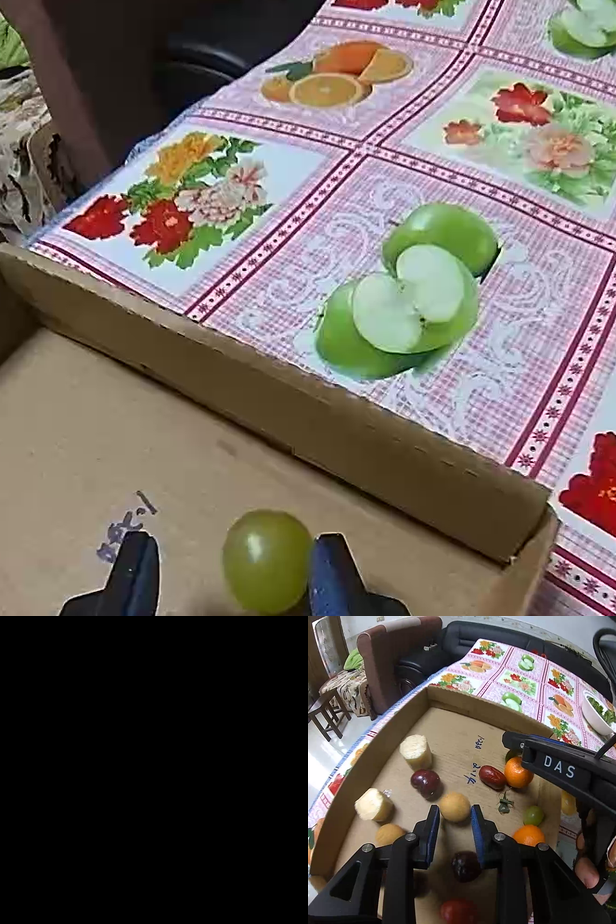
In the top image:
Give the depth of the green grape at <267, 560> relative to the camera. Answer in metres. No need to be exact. 0.12 metres.
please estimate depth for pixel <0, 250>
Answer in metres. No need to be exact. 0.19 metres.
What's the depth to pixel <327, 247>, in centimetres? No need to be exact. 22 centimetres.
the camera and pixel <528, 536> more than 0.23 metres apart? No.
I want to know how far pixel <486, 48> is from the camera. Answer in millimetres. 302 millimetres.
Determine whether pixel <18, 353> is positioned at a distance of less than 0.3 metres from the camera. Yes.
